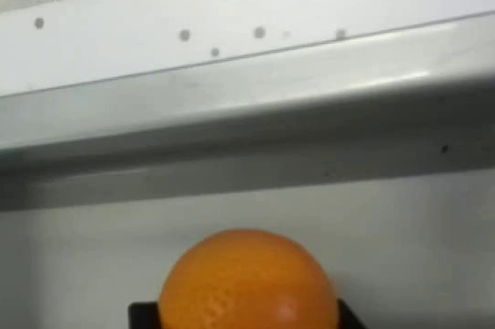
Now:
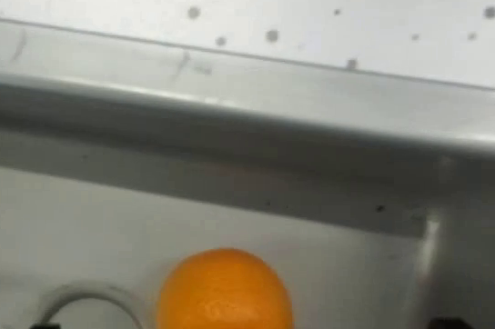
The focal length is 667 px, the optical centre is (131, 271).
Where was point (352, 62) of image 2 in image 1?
[340, 32]
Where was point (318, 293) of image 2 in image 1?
[399, 248]
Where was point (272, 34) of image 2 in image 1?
[259, 31]
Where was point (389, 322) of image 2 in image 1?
[479, 260]
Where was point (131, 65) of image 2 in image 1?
[144, 96]
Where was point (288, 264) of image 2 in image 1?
[361, 227]
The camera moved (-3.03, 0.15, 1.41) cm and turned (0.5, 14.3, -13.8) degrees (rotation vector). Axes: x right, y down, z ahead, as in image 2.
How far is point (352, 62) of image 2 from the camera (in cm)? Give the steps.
Match in image 1: (340, 32)
Lens distortion: small
Corrected for the turn = (340, 32) rotated by (-0.5, -14.3, 13.8) degrees = (215, 85)
Disparity in x = 215 - 352 = -137 px
Pixels from centre = 215 - 131 = 84 px
Depth = (focal length * move right - pixels from centre * move ahead) / disparity = (667 * (-3.03) - 84 * 1.41) / (-137) = (-2021.01 - 118.44) / (-137) = -2139.45 / (-137) = 15.6 cm
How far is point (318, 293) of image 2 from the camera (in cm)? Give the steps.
Match in image 1: (399, 248)
Lens distortion: small
Corrected for the turn = (399, 248) rotated by (-0.5, -14.3, 13.8) degrees = (219, 296)
Disparity in x = 219 - 318 = -99 px
Pixels from centre = 219 - 131 = 88 px
Depth = (focal length * move right - pixels from centre * move ahead) / disparity = (667 * (-3.03) - 88 * 1.41) / (-99) = (-2021.01 - 124.08) / (-99) = -2145.09 / (-99) = 21.7 cm
